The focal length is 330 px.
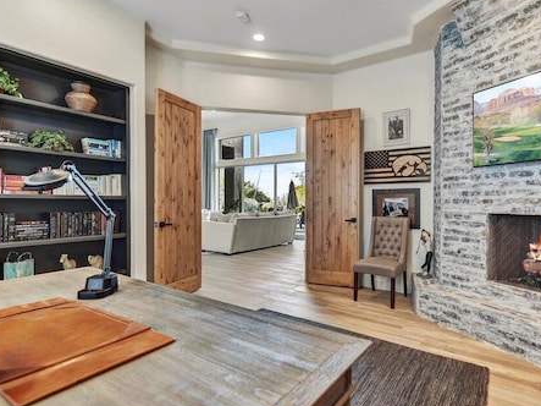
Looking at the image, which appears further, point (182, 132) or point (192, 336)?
point (182, 132)

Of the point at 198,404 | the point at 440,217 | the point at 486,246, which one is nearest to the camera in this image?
the point at 198,404

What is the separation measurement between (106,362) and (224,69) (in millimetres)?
4268

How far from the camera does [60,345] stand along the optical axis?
100cm

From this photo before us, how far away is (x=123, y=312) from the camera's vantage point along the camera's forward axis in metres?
1.30

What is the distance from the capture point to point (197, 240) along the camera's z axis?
426cm

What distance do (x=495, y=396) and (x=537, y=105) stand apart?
2.11 meters

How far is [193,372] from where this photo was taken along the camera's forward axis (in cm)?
86

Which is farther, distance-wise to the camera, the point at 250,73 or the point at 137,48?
the point at 250,73

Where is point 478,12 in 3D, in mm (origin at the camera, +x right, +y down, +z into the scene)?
(1824, -1666, 2701)

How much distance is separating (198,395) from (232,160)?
9409 millimetres

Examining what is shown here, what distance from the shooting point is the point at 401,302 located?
3.78 meters

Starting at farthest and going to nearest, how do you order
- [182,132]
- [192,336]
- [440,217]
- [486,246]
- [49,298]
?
[182,132], [440,217], [486,246], [49,298], [192,336]

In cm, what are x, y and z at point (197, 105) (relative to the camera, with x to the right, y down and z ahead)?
(-90, -122, 421)

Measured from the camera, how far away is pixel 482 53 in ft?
9.13

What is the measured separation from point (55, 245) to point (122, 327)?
2640 mm

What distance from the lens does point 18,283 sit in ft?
5.80

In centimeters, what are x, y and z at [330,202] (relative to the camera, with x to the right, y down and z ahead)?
(85, -1, 454)

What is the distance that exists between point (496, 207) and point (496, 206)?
1 centimetres

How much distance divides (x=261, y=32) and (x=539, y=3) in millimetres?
2594

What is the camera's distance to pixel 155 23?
362cm

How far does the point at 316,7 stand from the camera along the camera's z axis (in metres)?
3.19

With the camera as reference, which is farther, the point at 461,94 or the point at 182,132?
the point at 182,132
